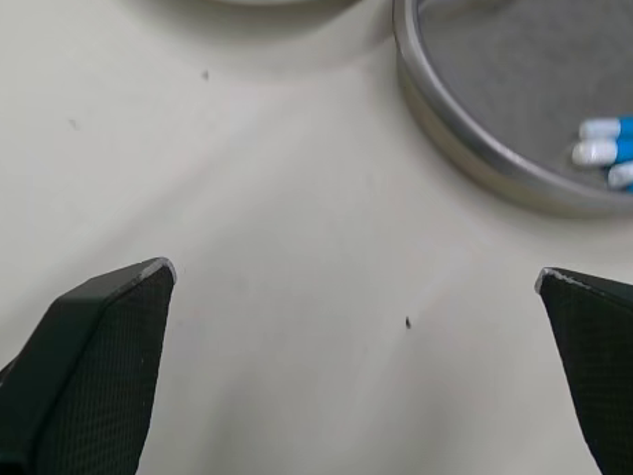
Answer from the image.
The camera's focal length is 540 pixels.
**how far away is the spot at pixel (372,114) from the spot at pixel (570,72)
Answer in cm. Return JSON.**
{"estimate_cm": 7.6}

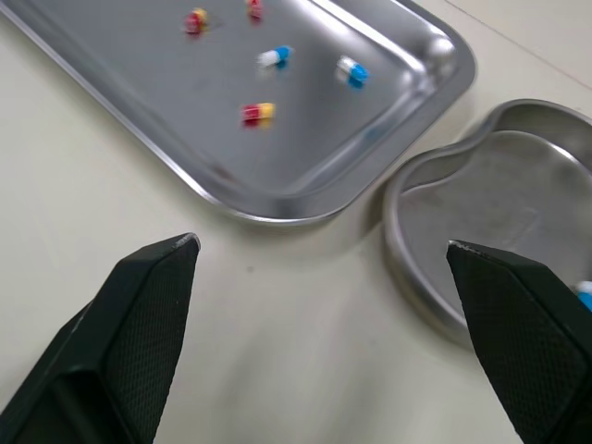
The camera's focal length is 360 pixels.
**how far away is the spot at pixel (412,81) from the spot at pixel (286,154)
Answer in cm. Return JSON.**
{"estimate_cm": 11.2}

